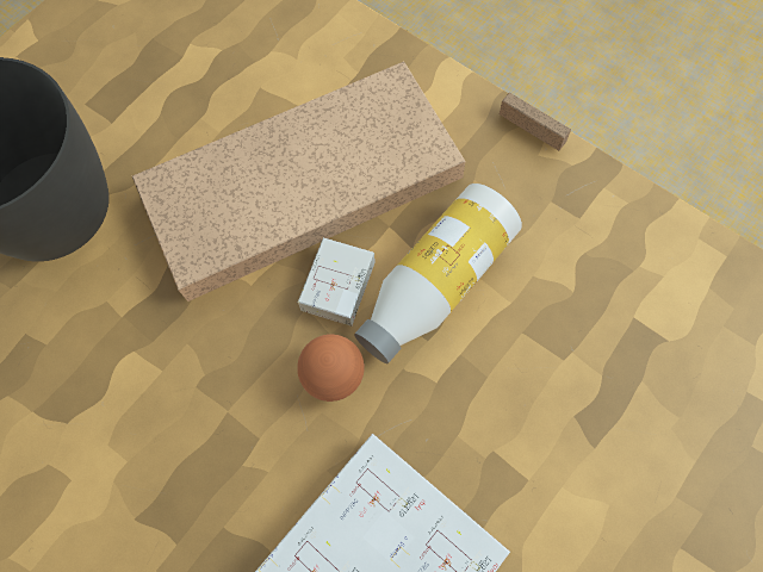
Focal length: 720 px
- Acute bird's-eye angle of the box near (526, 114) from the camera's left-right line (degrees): 38 deg
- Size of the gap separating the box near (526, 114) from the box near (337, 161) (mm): 52 mm
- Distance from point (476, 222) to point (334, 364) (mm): 134 mm
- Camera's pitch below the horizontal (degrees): 69 deg
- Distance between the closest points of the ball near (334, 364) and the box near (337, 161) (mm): 75 mm
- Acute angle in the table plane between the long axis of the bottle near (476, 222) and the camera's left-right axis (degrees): 50 deg
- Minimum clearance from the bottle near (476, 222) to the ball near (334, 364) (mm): 4 mm
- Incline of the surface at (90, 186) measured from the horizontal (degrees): 83 deg
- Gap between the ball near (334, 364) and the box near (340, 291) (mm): 15 mm
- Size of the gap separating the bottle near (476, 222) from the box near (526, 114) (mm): 82 mm
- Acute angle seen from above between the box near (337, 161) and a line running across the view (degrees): 26 deg
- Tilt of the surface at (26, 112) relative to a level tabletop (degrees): 82 deg
